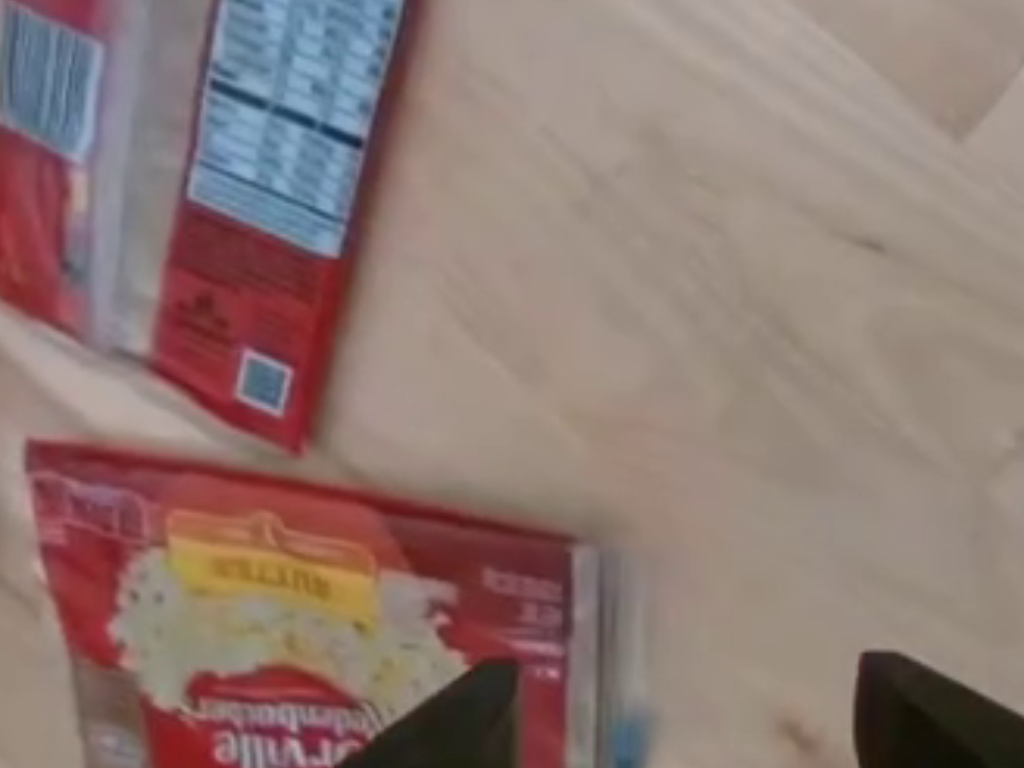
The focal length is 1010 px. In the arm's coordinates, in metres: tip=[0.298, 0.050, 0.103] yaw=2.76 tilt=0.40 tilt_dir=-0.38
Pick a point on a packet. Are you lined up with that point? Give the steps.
Packet: pixel (198, 64)
Going straight down, the gripper lands at: (852, 439)
Gap right in the image ~ -0.149 m
Gap up in the image ~ 0.073 m
Image right, in the arm's axes = (cos(yaw), sin(yaw)) = (cos(2.76), sin(2.76)) = (-0.928, 0.372)
Image up, in the arm's axes = (-sin(yaw), cos(yaw)) = (-0.372, -0.928)
Move = gap right * image right + gap up * image up = -0.149 * (-0.928, 0.372) + 0.073 * (-0.372, -0.928) = (0.111, -0.123) m
Goal = tip + move = (0.298, 0.050) + (0.111, -0.123) = (0.409, -0.073) m
Distance to move = sqrt(0.111**2 + (-0.123)**2) = 0.166 m
Lined up (within 0.02 m)? 0.166 >= 0.02, so no
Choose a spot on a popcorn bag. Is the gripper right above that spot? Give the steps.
Popcorn bag: pixel (276, 604)
Going straight down, the gripper lands at: (852, 439)
Gap right in the image ~ -0.136 m
Gap up in the image ~ -0.055 m
Image right, in the arm's axes = (cos(yaw), sin(yaw)) = (cos(2.76), sin(2.76)) = (-0.928, 0.372)
Image up, in the arm's axes = (-sin(yaw), cos(yaw)) = (-0.372, -0.928)
Move = gap right * image right + gap up * image up = -0.136 * (-0.928, 0.372) + (-0.055) * (-0.372, -0.928) = (0.147, 0.000) m
Goal = tip + move = (0.298, 0.050) + (0.147, 0.000) = (0.445, 0.050) m
Distance to move = sqrt(0.147**2 + 0.000**2) = 0.147 m
Lined up (within 0.02 m)? 0.147 >= 0.02, so no
